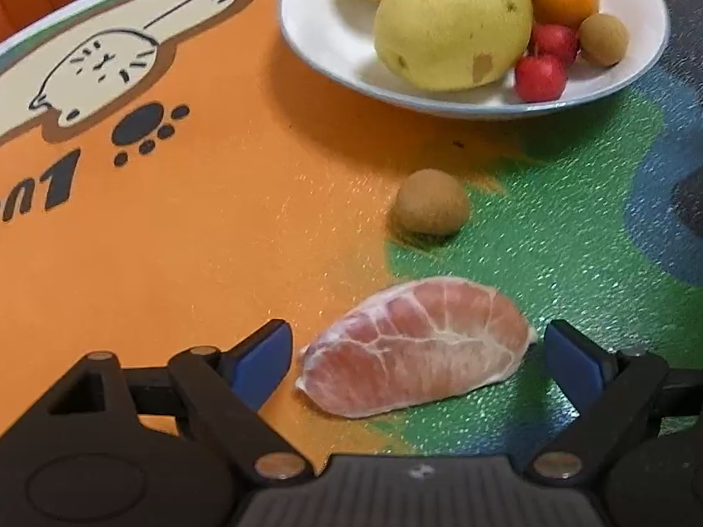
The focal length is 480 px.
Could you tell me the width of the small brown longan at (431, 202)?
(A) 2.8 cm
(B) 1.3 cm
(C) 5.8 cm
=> (A)
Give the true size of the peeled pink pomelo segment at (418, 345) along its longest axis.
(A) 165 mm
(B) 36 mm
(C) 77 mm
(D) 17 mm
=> (C)
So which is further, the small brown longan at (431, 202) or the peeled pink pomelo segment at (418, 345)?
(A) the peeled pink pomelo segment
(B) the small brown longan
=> (B)
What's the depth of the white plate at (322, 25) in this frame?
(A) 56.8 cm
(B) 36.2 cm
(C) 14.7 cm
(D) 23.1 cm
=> (D)
